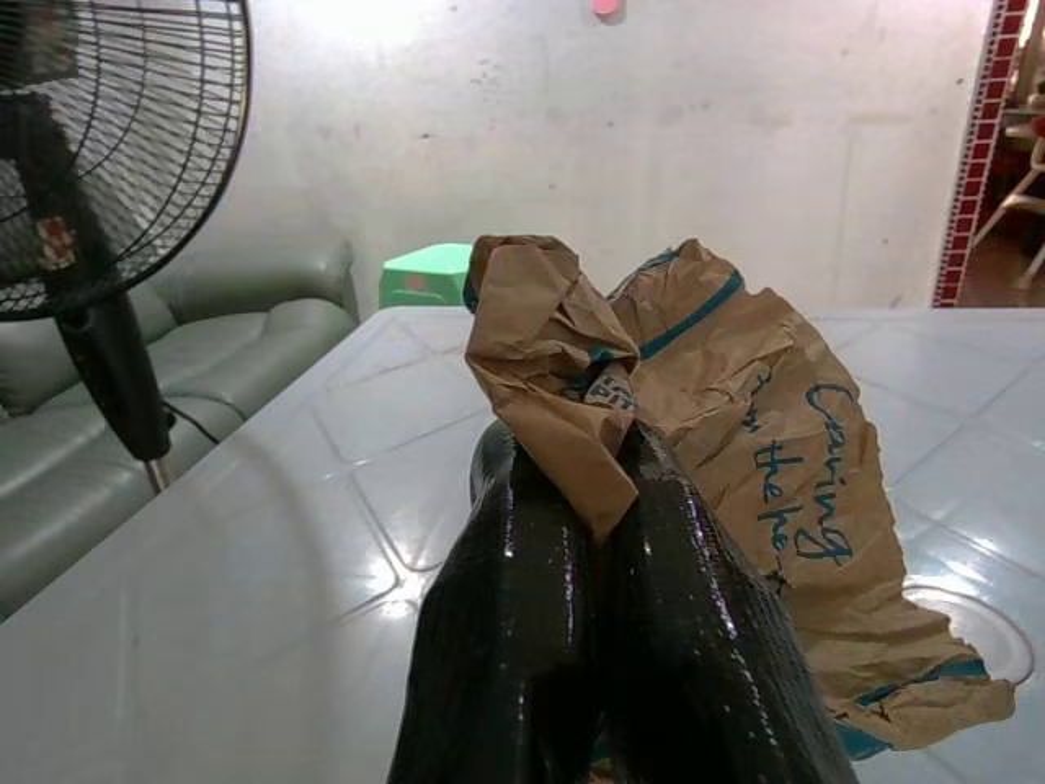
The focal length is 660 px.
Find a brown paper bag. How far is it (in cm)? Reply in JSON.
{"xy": [745, 391], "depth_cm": 12.7}
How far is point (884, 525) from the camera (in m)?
0.129
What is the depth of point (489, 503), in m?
0.068
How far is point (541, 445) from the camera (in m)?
0.071
